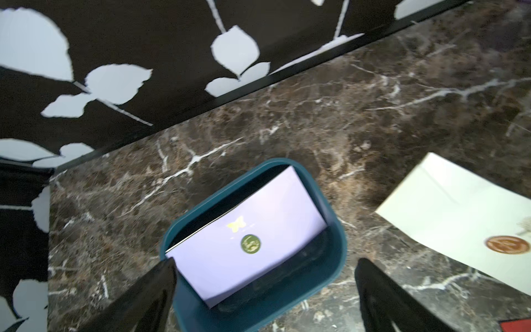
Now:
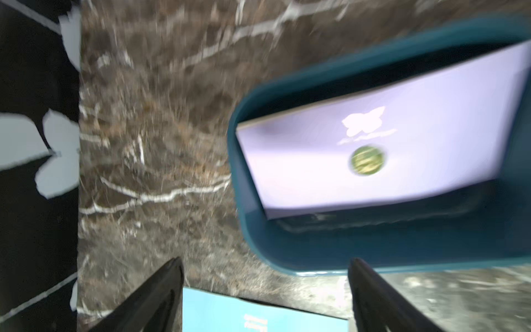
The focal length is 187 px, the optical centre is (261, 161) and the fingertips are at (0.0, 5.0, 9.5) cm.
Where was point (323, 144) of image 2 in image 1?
[222, 243]
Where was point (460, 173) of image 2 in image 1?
[306, 230]
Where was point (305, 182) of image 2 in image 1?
[224, 270]
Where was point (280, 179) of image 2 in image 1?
[207, 275]
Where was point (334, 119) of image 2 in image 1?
[221, 227]
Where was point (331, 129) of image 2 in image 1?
[222, 233]
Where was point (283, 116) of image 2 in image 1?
[191, 237]
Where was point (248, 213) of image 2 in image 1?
[193, 310]
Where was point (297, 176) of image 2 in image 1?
[217, 269]
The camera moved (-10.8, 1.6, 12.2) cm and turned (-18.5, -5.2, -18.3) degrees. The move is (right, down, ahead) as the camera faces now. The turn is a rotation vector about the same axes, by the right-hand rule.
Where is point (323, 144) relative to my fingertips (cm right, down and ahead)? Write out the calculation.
Same point in image 1: (222, 243)
Lens distortion: small
Without the rotation = (222, 243) rotated by (18.5, 5.2, 18.3) degrees = (229, 166)
Shift in x = 229 − 323 = -94 px
Pixels from centre = 229 − 261 = -32 px
Depth = (focal length × move right − pixels from centre × move ahead) ÷ shift = (187 × (-10.8) − (-32) × 12.2) ÷ (-94) = (-2019.6 − (-390.4)) ÷ (-94) = -1629.2 ÷ (-94) = 17.3 cm
Right of the camera = (x − centre x) × depth ÷ focal length = (323 − 261) × 17.3 ÷ 187 = 5.7 cm
Down from the camera = (y − centre y) × depth ÷ focal length = (144 − 161) × 17.3 ÷ 187 = -1.6 cm
From the fingertips = (right, down, depth) − fingertips = (5.7, -1.6, 17.3) − (0.0, 5.0, 9.5) = (5.7, -6.6, 7.8) cm
Between the fingers? no
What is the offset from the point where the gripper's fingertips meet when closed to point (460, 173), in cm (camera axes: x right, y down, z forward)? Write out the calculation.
Same point in image 1: (306, 230)
Lens distortion: small
Without the rotation = (306, 230) rotated by (18.5, 5.2, 18.3) degrees = (307, 181)
Shift in x = 307 − 460 = -153 px
Pixels from centre = 307 − 261 = 46 px
Depth = (focal length × move right − pixels from centre × move ahead) ÷ shift = (187 × (-10.8) − 46 × 12.2) ÷ (-153) = (-2019.6 − 561.2) ÷ (-153) = -2580.8 ÷ (-153) = 16.9 cm
Right of the camera ≈ 18.2 cm
Down from the camera ≈ 1.0 cm
From the fingertips = (right, down, depth) − fingertips = (18.2, 1.0, 16.9) − (0.0, 5.0, 9.5) = (18.2, -4.0, 7.4) cm
Between the fingers? no
